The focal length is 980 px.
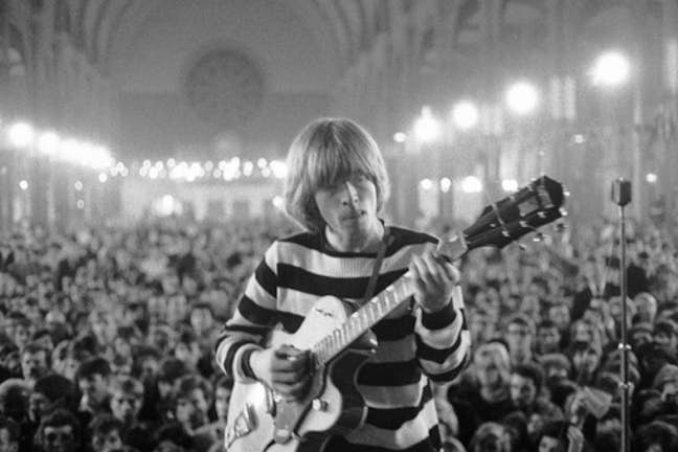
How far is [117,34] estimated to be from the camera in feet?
228

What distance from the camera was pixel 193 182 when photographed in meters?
70.9

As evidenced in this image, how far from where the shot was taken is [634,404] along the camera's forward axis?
6.93 meters

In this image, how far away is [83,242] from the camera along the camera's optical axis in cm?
2988

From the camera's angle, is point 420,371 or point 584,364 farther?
point 584,364

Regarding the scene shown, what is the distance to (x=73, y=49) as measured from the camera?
54500mm

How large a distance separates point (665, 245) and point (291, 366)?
679 centimetres

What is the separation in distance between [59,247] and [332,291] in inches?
812

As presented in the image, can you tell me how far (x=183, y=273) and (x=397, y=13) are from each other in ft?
89.9

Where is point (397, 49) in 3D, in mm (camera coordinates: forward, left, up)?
(43719, -2599, 7890)

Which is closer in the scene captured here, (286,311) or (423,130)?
(286,311)

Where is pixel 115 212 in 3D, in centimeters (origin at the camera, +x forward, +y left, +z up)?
(6788, 1552, 91)

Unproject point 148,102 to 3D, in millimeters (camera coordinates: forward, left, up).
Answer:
(69500, 13584, 8821)

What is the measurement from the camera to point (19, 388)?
27.5 ft

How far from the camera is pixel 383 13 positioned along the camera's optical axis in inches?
1876

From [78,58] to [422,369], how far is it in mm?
56253

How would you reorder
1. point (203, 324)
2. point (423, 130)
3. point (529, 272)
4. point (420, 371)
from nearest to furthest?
1. point (420, 371)
2. point (203, 324)
3. point (529, 272)
4. point (423, 130)

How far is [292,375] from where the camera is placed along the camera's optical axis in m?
3.35

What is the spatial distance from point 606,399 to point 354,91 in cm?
5529

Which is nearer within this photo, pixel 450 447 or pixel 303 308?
pixel 303 308

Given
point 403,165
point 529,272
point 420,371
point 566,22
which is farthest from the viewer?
point 403,165

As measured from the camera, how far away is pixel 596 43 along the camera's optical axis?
28.0 metres

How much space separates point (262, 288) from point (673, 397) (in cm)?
397
